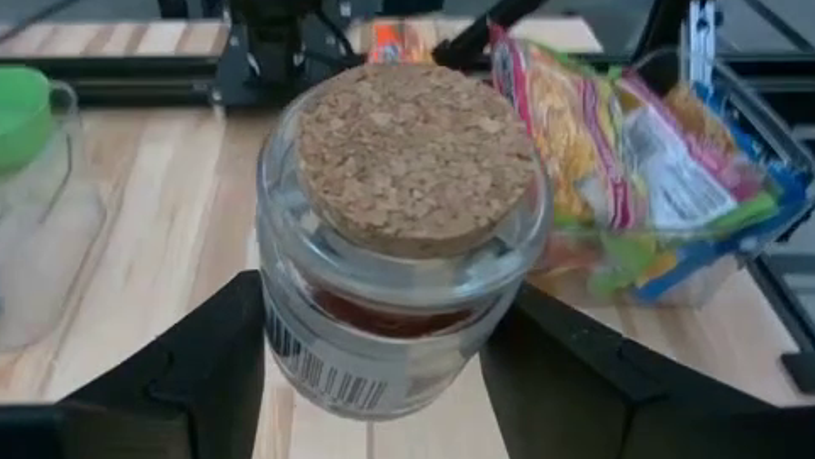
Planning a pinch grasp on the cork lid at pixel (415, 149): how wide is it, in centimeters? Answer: I'd estimate 2.8 cm.
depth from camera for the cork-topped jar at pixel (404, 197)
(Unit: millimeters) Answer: Maybe 61 mm.
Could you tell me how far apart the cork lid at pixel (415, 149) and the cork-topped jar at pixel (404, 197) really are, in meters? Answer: The distance is about 0.007 m.
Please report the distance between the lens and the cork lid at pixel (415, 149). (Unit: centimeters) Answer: It's about 6.5 cm away.
